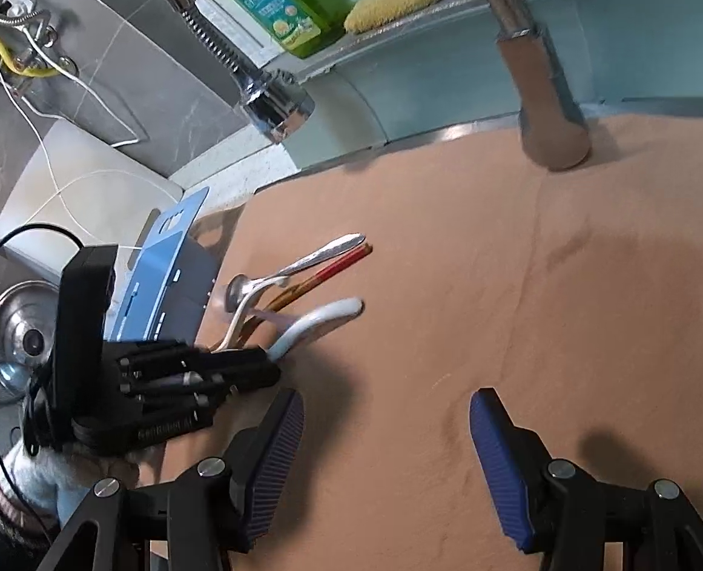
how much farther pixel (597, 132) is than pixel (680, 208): 5.2 centimeters
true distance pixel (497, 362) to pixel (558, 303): 4.5 centimeters
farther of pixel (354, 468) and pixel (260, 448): pixel (354, 468)
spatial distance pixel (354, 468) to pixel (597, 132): 26.9 centimeters
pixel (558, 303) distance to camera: 17.3 centimeters
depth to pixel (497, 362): 18.2 centimeters
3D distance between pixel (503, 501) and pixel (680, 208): 18.6 centimeters
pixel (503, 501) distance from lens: 7.6 centimeters
